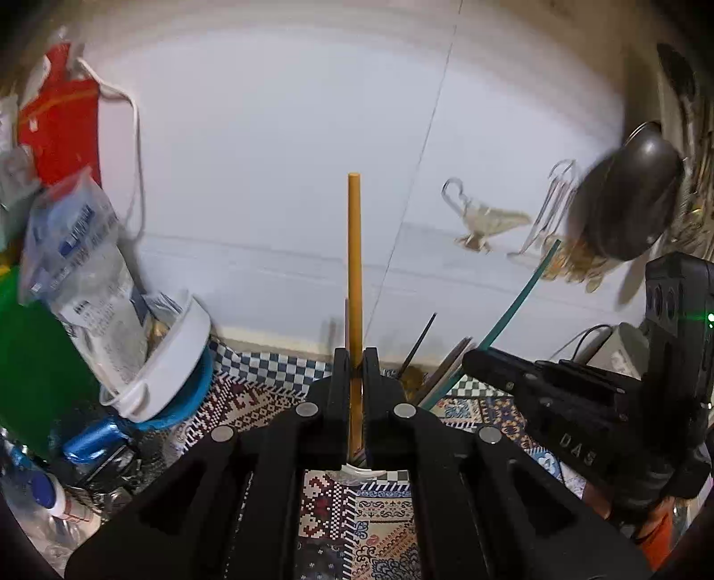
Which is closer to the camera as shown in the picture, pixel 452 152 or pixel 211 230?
pixel 452 152

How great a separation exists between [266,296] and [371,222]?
0.175 m

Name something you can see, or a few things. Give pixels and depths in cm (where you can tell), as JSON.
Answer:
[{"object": "white lid", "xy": [179, 379], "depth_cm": 22.3}, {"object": "orange stick", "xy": [354, 268]}, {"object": "red carton", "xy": [63, 125]}, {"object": "white utensil cup", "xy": [357, 470], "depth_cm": 23.6}, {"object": "dark pan", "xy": [625, 201]}, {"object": "teal stick", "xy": [518, 304]}]

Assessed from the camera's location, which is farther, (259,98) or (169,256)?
(169,256)

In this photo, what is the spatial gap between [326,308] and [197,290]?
19.6cm

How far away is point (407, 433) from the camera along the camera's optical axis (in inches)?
2.80

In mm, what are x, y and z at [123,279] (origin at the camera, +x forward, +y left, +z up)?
(245, 287, 9)

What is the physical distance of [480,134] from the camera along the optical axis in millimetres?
233

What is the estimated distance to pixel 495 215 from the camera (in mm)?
291

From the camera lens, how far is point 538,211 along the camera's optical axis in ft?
0.933

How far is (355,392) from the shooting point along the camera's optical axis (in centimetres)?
11.7

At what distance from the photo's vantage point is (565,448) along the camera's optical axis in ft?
0.238

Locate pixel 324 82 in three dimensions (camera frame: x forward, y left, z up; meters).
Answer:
(0.205, 0.031, 0.194)

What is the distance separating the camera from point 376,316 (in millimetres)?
386

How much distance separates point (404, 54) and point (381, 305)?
309 mm

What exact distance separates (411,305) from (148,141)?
408 mm

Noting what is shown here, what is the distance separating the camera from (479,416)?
1.339ft

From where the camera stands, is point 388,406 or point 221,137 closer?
point 388,406
